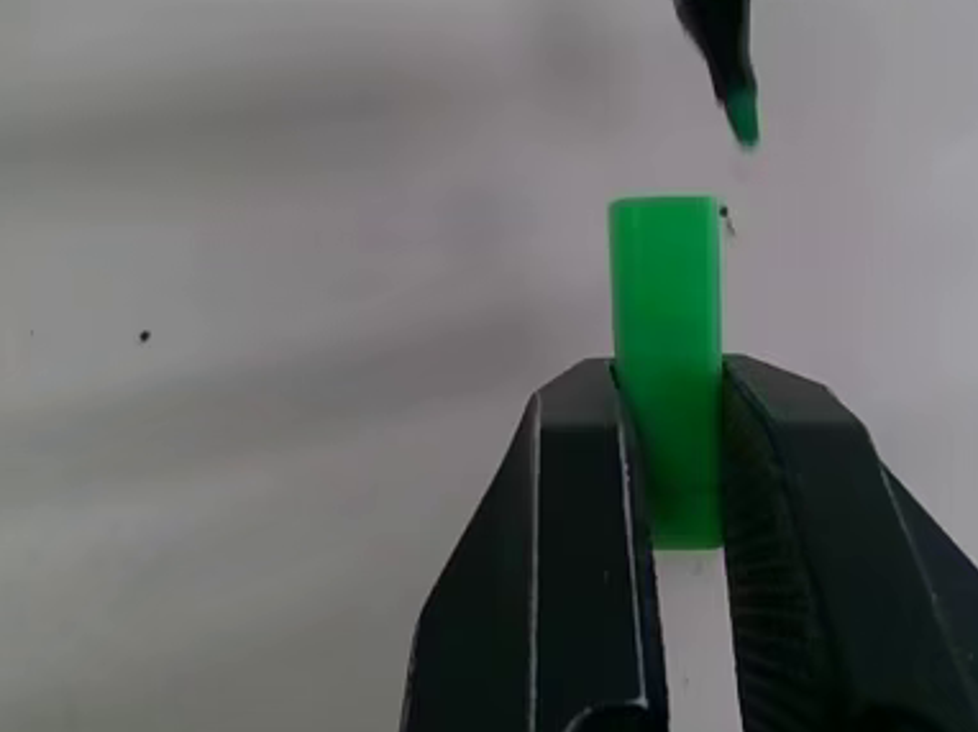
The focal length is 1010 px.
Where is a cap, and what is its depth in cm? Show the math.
Position in the image: (666, 346)
Edge pixels: (666, 198), (666, 549)
Size in pixels = 549 - 198 = 351 px
True size ~ 3.3 cm
Depth = focal length * true size / size in pixels = 1010 * 3.3 / 351 = 9.5 cm
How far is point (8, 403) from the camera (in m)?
0.147
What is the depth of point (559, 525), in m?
0.069
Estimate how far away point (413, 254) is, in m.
0.173
